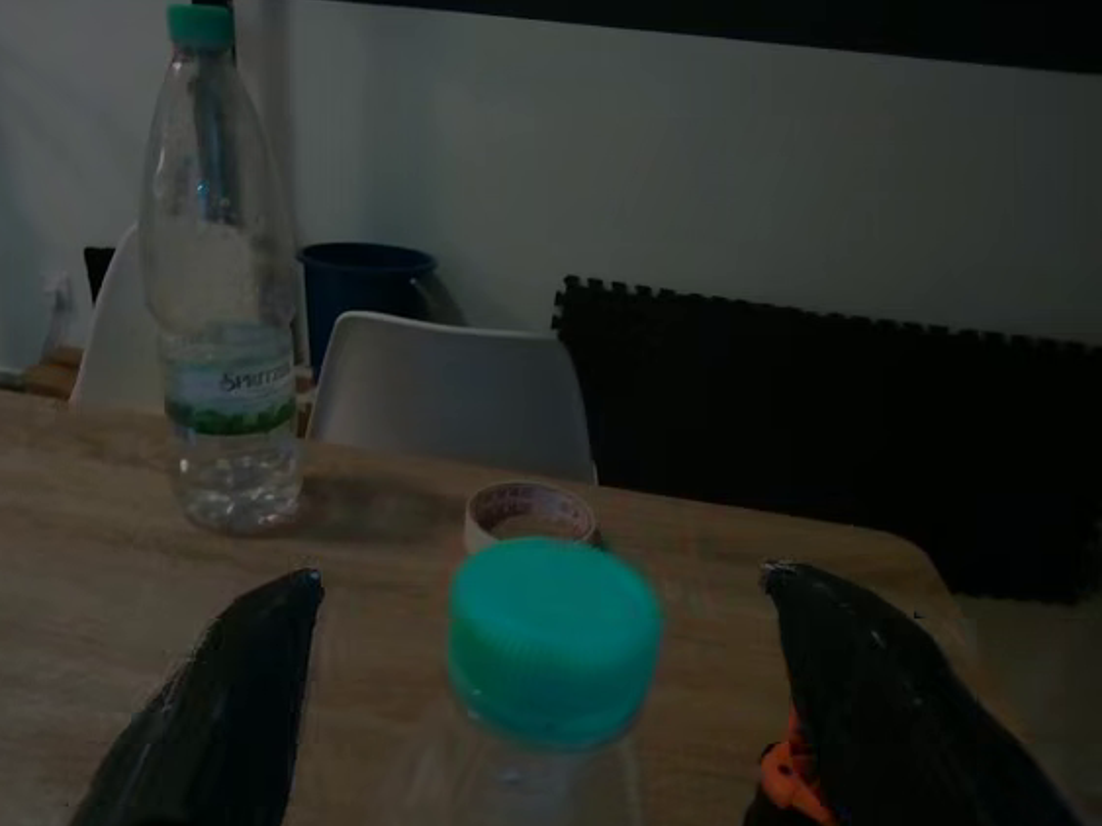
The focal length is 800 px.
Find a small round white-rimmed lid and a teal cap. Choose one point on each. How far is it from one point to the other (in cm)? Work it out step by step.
Small round white-rimmed lid: at (531, 513), depth: about 54.1 cm
Teal cap: at (202, 26), depth: about 36.7 cm
Offset across the image: about 28.8 cm
Depth offset = 54.1 - 36.7 = 17.4 cm
Total distance = sqrt(offset across the image^2 + depth offset^2) = sqrt(28.8^2 + 17.4^2) = 33.6 cm
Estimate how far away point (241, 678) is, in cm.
7.8
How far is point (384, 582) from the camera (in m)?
0.456
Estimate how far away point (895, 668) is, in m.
0.079
